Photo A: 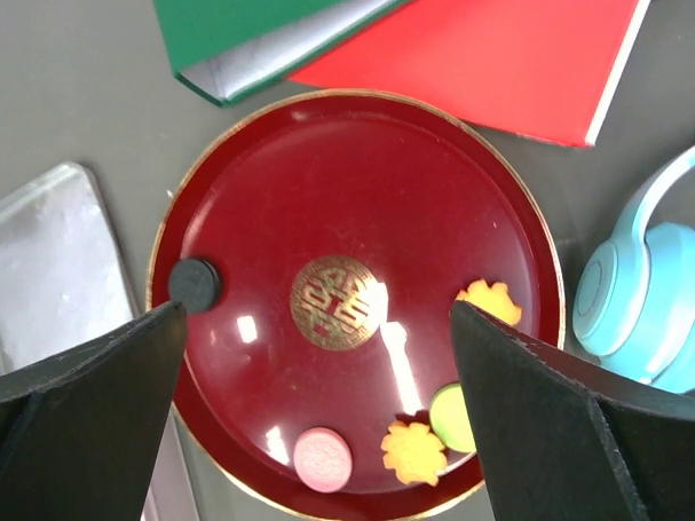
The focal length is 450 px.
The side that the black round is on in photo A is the left.
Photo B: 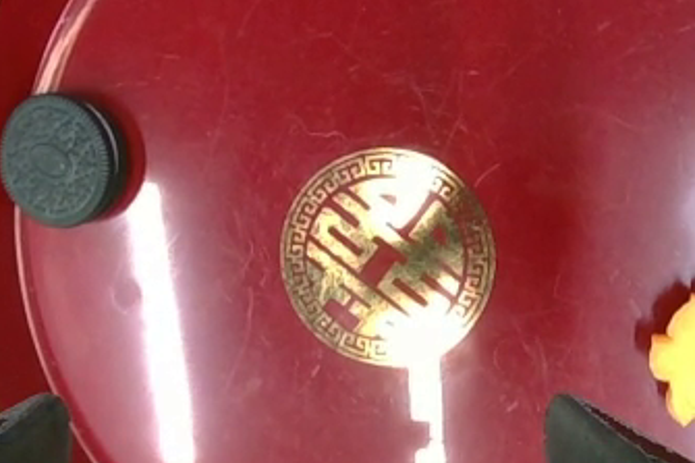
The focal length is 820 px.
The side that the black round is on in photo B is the left.
